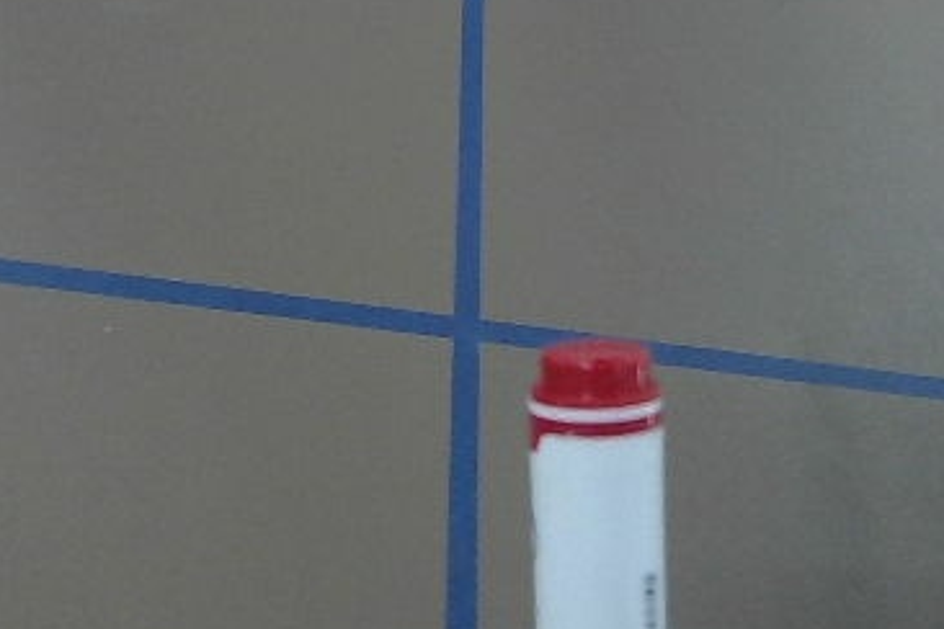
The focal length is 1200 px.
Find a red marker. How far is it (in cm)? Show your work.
Position in the image: (597, 622)
Edge pixels: (535, 586), (667, 582)
Apparent size = √((667 − 535)² + (586 − 582)²) = 132 px
Real size ≈ 1.8 cm
Distance from the camera = focal length × real size / apparent size = 1200 × 1.8 / 132 = 16.4 cm
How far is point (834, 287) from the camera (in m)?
0.516
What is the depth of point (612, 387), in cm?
15.8
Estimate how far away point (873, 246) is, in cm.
53.7
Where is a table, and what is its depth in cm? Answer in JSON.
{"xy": [81, 104], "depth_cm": 49.0}
